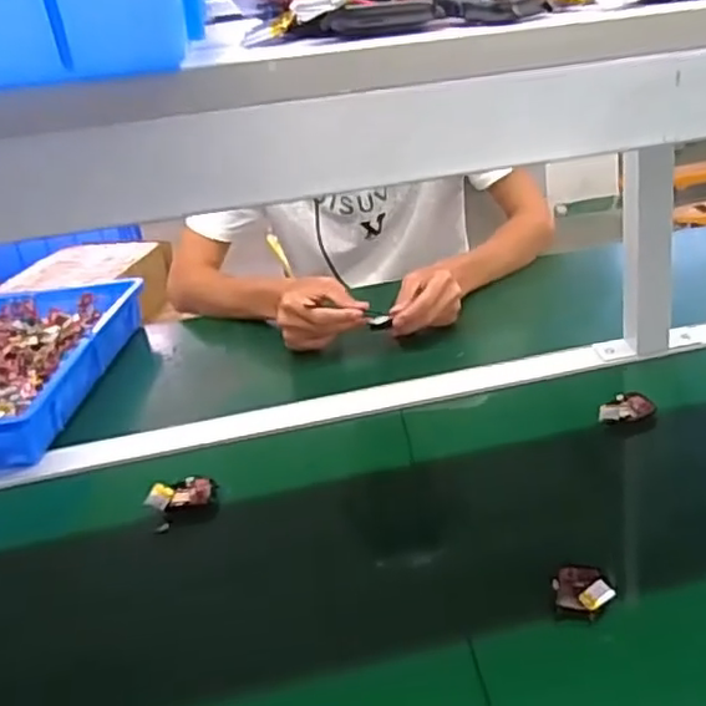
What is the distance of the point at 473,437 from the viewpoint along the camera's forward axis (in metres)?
0.800

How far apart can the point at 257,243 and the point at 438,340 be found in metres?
1.295

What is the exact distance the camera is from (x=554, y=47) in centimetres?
29.9

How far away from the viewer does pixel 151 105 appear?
0.271 metres

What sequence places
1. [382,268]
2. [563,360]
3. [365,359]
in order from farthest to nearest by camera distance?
[382,268] > [365,359] > [563,360]

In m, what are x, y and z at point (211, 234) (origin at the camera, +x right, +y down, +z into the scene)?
(-0.198, -0.172, 1.074)

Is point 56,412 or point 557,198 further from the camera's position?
point 557,198

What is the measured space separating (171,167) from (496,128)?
0.421ft

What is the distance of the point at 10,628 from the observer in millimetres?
1193

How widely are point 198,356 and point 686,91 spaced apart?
74.3 centimetres

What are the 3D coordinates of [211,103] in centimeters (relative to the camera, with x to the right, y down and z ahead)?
(-5.2, -9.3, 27.3)

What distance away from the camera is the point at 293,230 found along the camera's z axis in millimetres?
1140

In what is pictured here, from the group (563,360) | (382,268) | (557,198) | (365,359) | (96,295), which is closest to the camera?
(563,360)

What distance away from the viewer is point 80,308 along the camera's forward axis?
41.91 inches

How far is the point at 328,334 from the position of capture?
894 millimetres

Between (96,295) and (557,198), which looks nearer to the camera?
(96,295)

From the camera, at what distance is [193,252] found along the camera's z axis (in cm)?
109.3

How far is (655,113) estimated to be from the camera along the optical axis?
0.292 meters

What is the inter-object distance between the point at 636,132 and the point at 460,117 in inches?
3.05

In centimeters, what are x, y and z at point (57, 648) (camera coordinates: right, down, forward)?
(-41.9, 41.6, 121.2)

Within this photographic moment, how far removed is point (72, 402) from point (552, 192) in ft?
7.205

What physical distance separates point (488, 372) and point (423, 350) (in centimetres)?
10.7
